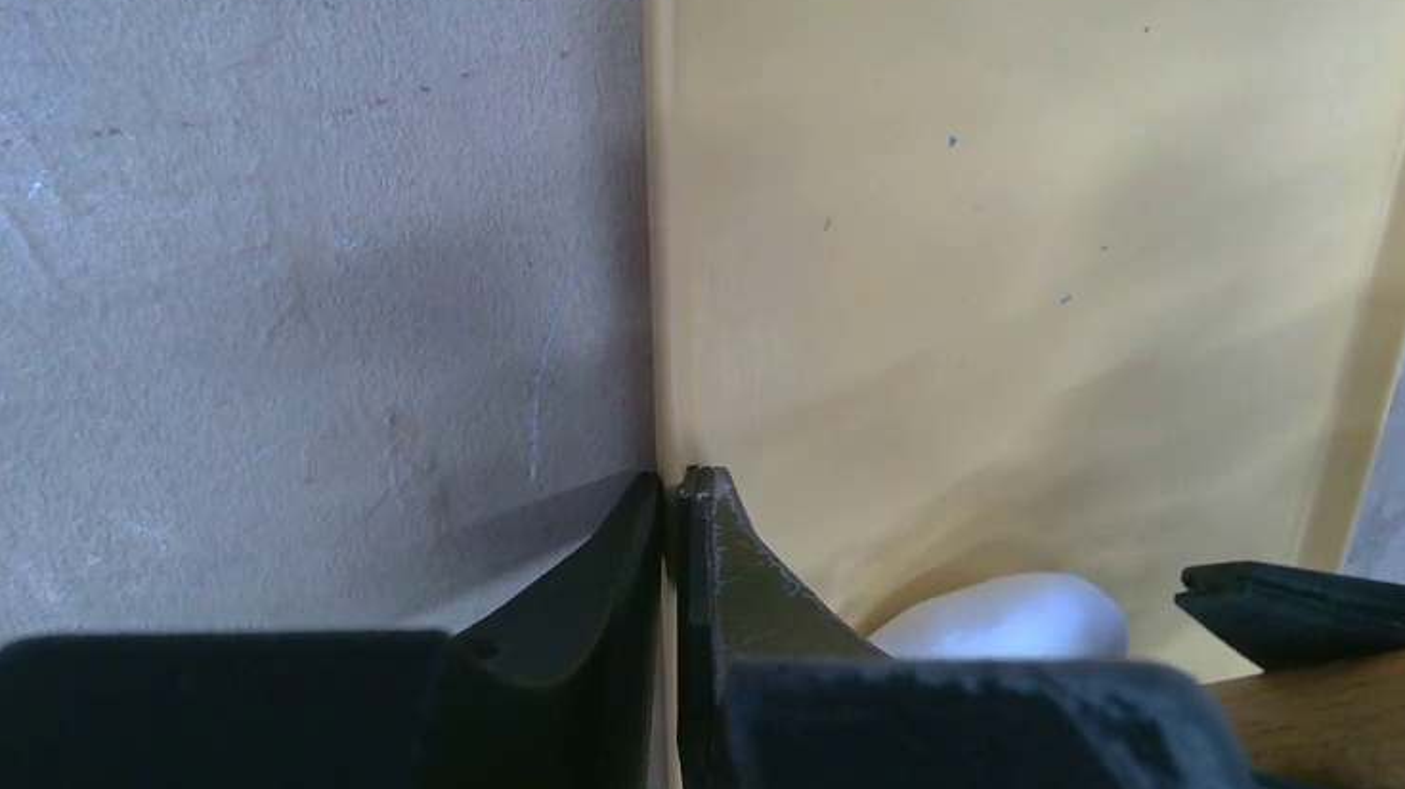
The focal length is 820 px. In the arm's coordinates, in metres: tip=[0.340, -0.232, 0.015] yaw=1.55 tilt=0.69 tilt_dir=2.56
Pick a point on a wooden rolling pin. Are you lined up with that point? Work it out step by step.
Wooden rolling pin: at (1400, 721)
Spot straight below the gripper: (678, 472)
Error right in the image ≈ 0.081 m
Error up in the image ≈ -0.020 m
Image right, in the arm's axes = (cos(yaw), sin(yaw)) = (cos(1.55), sin(1.55)) = (0.021, 1.000)
Image up, in the arm's axes = (-sin(yaw), cos(yaw)) = (-1.000, 0.021)
Move = error right * image right + error up * image up = 0.081 * (0.021, 1.000) + (-0.020) * (-1.000, 0.021) = (0.022, 0.081) m
New position = tip + move = (0.340, -0.232) + (0.022, 0.081) = (0.362, -0.151) m
Distance to move = sqrt(0.022^2 + 0.081^2) = 0.084 m
Lined up (within 0.02 m)? 0.084 >= 0.02, so no
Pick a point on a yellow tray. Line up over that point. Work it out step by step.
Yellow tray: at (1063, 109)
Spot straight below the gripper: (678, 472)
Error right in the image ≈ 0.083 m
Error up in the image ≈ 0.066 m
Image right, in the arm's axes = (cos(yaw), sin(yaw)) = (cos(1.55), sin(1.55)) = (0.021, 1.000)
Image up, in the arm's axes = (-sin(yaw), cos(yaw)) = (-1.000, 0.021)
Move = error right * image right + error up * image up = 0.083 * (0.021, 1.000) + 0.066 * (-1.000, 0.021) = (-0.064, 0.084) m
New position = tip + move = (0.340, -0.232) + (-0.064, 0.084) = (0.276, -0.148) m
Distance to move = sqrt((-0.064)^2 + 0.084^2) = 0.106 m
Lined up to begin with (within 0.02 m)? 0.106 >= 0.02, so no
